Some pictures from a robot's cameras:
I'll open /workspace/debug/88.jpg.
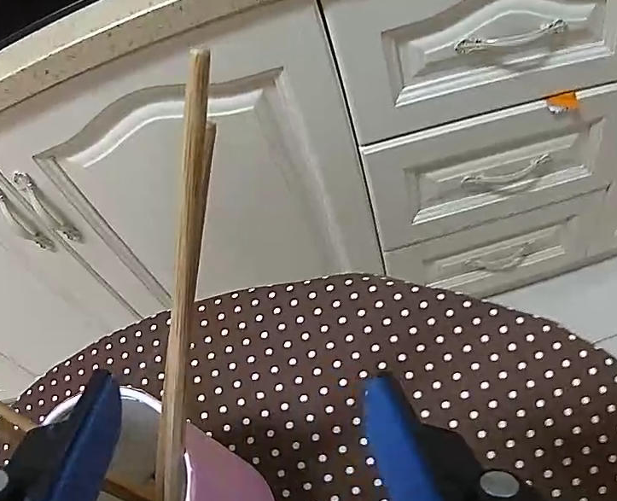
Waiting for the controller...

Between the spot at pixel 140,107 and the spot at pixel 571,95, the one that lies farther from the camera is the spot at pixel 571,95.
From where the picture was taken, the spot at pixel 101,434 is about 92mm away.
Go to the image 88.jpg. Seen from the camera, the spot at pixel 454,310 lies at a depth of 291mm.
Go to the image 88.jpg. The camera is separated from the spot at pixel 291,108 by 546mm.
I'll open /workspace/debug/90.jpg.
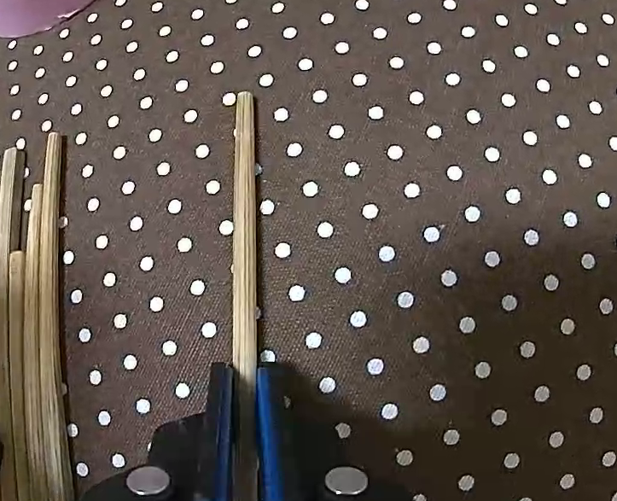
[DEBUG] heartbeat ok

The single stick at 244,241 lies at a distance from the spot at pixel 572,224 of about 82mm.
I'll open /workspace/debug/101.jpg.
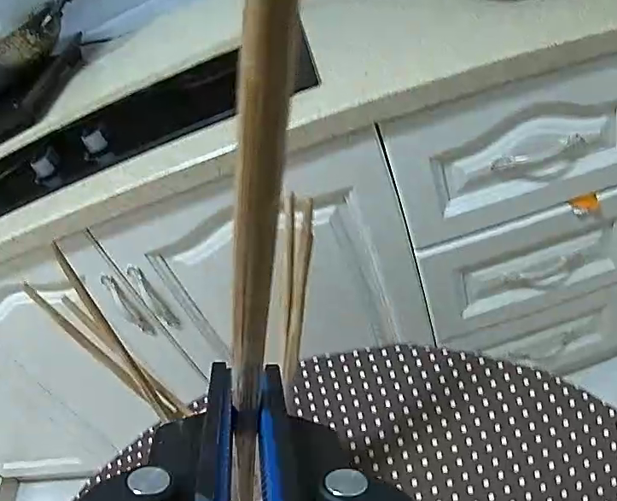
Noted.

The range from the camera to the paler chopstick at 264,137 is 69mm.
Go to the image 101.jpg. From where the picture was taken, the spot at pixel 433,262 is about 753mm away.
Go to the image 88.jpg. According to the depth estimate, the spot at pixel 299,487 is 255mm from the camera.
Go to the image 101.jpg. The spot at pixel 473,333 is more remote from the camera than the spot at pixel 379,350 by 443mm.
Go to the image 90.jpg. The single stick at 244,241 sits 128mm from the camera.
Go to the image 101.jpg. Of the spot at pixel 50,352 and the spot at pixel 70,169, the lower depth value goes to the spot at pixel 70,169.
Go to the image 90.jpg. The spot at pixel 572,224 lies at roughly 119mm from the camera.
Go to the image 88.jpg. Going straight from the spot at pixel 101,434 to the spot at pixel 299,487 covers 188mm.
